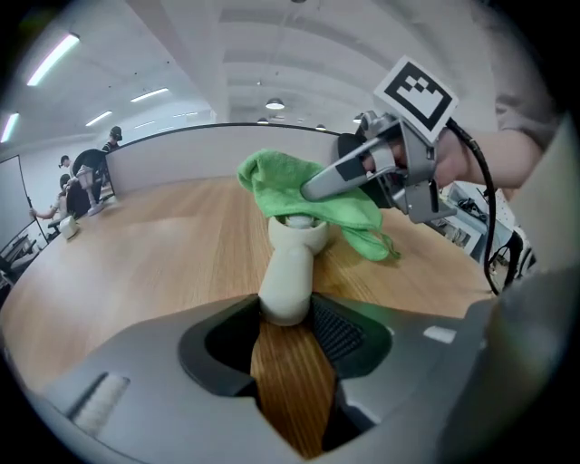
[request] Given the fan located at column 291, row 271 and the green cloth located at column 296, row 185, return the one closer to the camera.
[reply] The fan.
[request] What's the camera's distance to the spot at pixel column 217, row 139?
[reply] 51.5 cm.
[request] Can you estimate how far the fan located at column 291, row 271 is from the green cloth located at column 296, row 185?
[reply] 9.9 cm.
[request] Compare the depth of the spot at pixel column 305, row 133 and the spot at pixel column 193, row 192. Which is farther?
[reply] The spot at pixel column 305, row 133.
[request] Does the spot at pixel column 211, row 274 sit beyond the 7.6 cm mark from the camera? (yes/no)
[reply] Yes.
